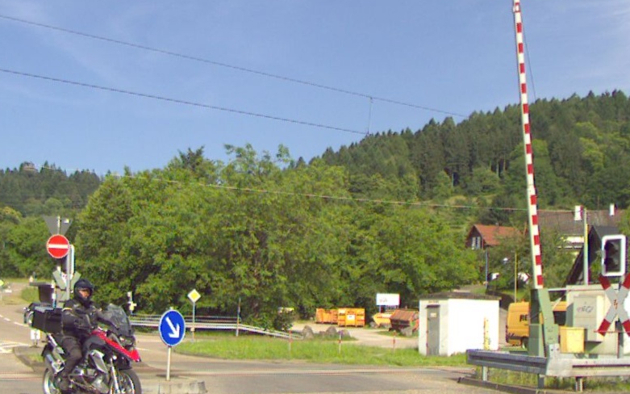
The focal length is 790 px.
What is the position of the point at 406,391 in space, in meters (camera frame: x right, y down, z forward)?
(1.60, 3.28, 14.04)

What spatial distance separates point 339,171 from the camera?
54058 millimetres

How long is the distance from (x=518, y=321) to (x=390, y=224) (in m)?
34.5

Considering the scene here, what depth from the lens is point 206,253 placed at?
165ft

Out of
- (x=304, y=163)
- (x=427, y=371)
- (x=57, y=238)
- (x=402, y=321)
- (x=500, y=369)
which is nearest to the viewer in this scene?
(x=500, y=369)

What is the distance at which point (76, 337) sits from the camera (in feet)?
35.2

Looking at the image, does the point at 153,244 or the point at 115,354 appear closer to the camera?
the point at 115,354

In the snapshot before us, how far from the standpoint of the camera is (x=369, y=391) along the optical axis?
1372cm

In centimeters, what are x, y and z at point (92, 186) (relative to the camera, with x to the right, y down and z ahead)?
(-2090, -113, 7317)

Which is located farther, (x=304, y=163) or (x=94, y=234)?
(x=94, y=234)

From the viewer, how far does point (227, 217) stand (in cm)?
4969

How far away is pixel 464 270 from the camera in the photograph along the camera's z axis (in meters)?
80.1

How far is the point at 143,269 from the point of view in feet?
200

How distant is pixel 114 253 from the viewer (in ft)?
206

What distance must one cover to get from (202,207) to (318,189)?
357 inches

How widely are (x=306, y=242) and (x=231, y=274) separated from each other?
20.1 feet

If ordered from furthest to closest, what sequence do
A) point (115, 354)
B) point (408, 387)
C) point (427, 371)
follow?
point (427, 371)
point (408, 387)
point (115, 354)

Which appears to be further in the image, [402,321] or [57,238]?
[402,321]

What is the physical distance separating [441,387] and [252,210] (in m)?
35.7

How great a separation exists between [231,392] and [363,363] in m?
8.12

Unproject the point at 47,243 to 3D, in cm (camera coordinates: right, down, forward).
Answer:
(-713, 113, 2052)

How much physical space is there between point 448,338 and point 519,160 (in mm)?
16385

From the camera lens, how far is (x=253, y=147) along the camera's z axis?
168ft
